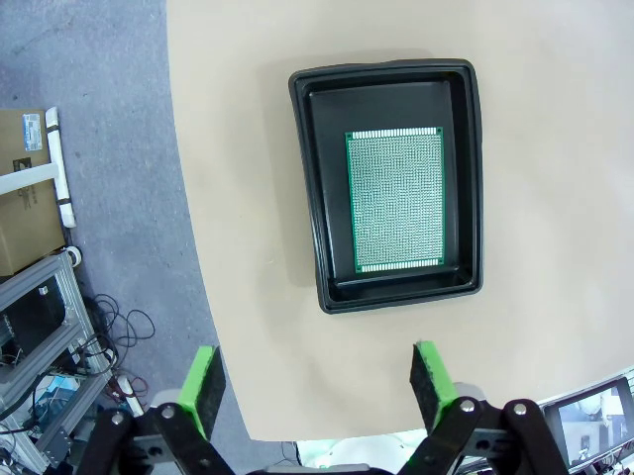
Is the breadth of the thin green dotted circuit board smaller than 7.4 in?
Yes.
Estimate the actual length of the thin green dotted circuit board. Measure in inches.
4.7 in.
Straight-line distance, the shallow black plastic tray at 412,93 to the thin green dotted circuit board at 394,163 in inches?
2.3 in.
